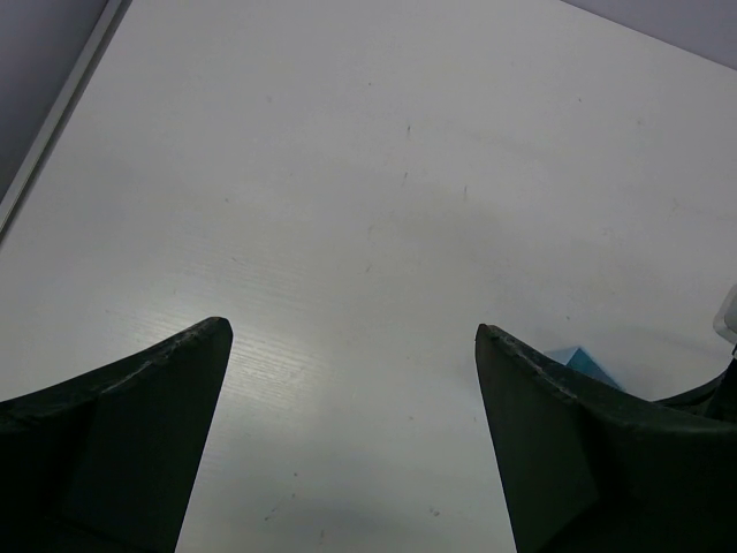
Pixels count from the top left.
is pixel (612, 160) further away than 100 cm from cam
Nope
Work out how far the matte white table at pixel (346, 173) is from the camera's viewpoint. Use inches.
17.1 in
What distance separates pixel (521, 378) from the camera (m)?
0.104 m
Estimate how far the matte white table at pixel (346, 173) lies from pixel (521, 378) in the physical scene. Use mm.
358 mm
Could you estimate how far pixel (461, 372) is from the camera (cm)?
40.5 cm
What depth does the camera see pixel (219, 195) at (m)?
0.402 m
